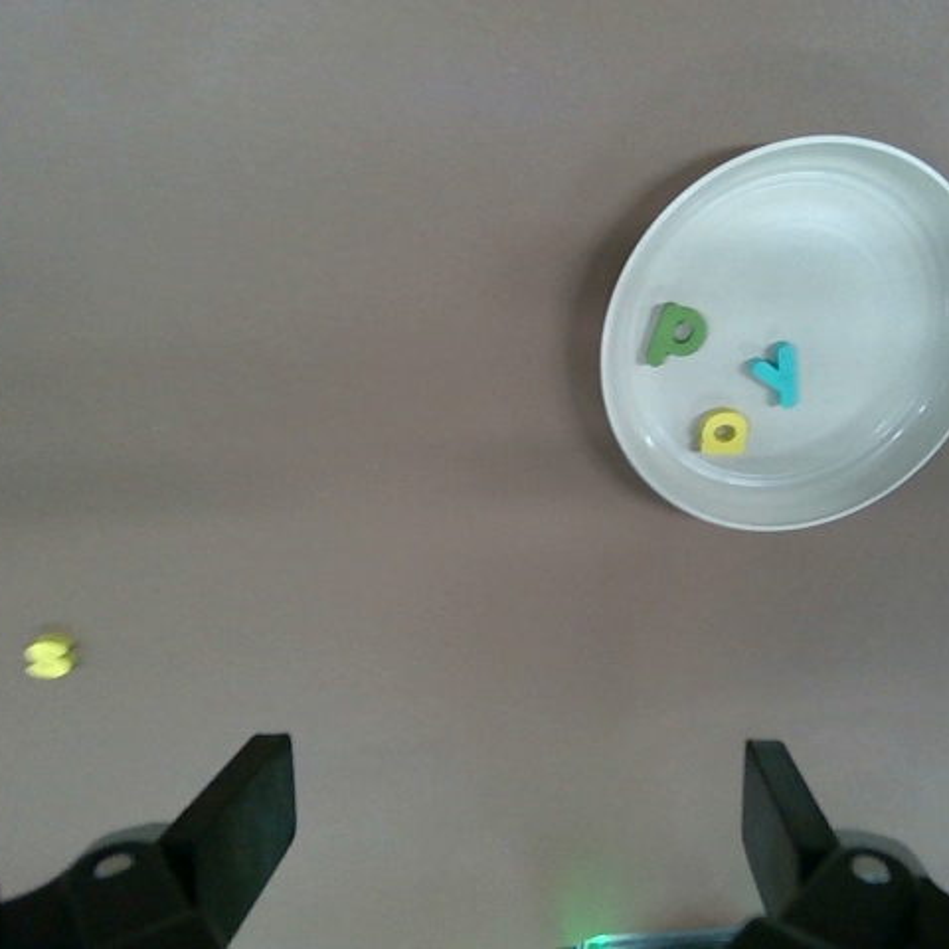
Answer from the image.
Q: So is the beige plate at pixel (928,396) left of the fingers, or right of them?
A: Right.
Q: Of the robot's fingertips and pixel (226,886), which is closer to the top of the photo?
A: The robot's fingertips.
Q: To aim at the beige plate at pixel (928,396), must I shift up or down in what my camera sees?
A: Up.
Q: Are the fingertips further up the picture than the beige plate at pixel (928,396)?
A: No.
